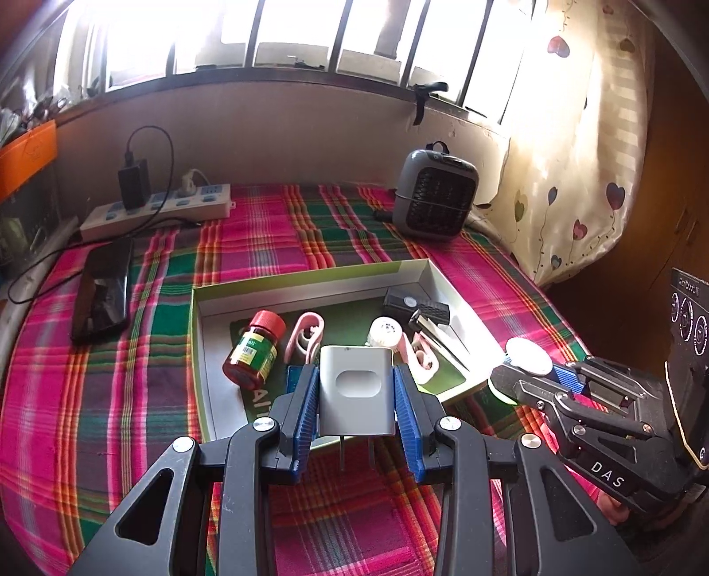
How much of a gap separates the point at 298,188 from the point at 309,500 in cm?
44.9

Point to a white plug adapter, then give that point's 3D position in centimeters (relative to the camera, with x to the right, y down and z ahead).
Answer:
(356,394), at (0.1, 3.7, 10.6)

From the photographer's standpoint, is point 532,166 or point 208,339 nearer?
point 208,339

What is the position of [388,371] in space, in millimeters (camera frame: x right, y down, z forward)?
(15, 30, 113)

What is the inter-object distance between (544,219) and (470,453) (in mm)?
605

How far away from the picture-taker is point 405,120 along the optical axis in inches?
16.73

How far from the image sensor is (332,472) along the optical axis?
15.5 cm

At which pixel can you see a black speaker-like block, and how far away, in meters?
(416, 305), 0.249 meters

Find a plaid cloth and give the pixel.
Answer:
(111, 390)

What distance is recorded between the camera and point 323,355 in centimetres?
11.5

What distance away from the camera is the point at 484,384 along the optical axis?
8.00 inches

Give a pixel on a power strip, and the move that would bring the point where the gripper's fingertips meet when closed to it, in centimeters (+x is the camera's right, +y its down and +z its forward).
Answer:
[163,210], offset (-26.0, -16.0, 16.4)

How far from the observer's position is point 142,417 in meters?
0.143

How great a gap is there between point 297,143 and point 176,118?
21.9cm

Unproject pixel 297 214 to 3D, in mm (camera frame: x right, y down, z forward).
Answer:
(-81, -127, 380)

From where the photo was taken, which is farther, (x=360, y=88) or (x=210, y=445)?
(x=360, y=88)

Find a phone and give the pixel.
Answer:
[104, 289]

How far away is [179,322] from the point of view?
208 millimetres

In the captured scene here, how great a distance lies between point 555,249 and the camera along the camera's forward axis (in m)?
0.476

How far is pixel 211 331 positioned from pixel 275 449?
16.7 cm

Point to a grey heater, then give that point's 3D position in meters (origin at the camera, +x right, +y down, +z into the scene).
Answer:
[434,194], at (0.112, -0.147, 0.346)

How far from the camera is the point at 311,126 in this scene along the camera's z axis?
392 millimetres
